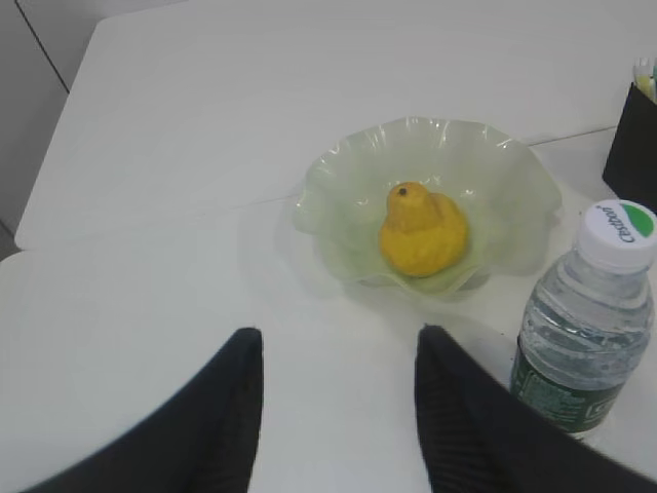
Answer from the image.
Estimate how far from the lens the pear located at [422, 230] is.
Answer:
39.6cm
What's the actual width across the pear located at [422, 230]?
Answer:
6.9cm
